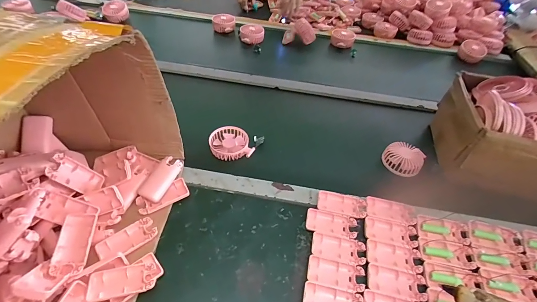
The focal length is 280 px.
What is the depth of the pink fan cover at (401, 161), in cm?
65.9
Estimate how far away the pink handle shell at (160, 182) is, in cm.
55.1
